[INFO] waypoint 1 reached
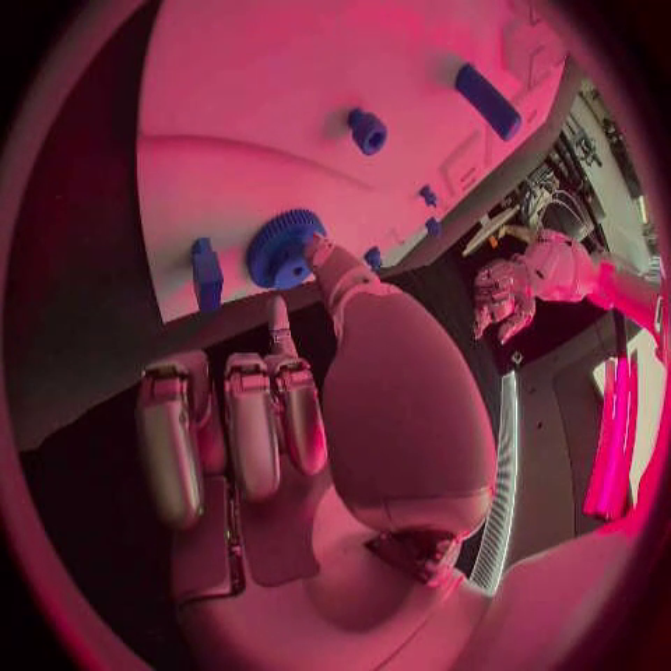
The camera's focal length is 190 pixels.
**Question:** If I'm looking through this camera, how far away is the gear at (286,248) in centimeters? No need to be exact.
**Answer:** Somewhere near 12 cm.

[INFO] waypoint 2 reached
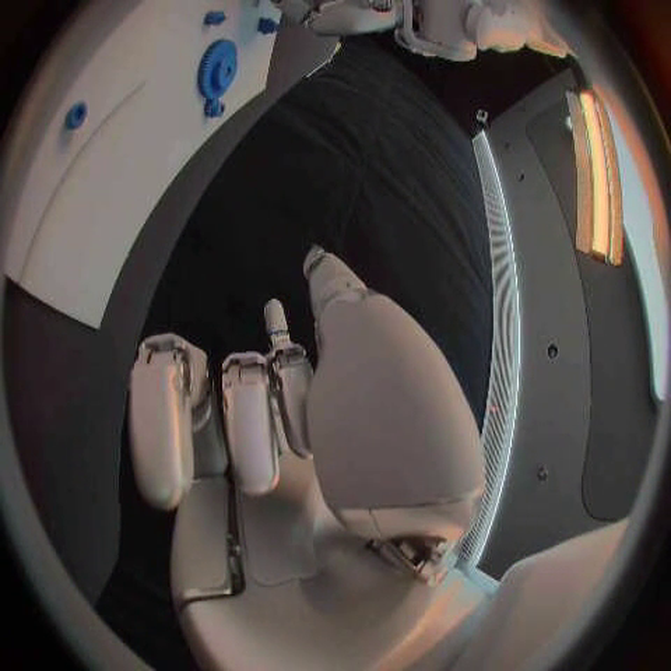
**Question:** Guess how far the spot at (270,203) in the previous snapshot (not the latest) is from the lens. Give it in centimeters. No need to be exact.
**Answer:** 10 cm or so.

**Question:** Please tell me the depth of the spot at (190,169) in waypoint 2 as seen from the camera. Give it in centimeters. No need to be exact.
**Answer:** The spot at (190,169) in waypoint 2 sits about 18 cm away.

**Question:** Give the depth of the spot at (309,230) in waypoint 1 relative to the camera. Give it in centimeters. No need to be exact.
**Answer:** Depth: 12 cm.

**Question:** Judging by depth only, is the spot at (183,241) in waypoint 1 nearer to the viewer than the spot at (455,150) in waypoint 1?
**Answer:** Yes

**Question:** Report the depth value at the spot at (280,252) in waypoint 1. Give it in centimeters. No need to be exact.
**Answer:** 12 cm, roughly.

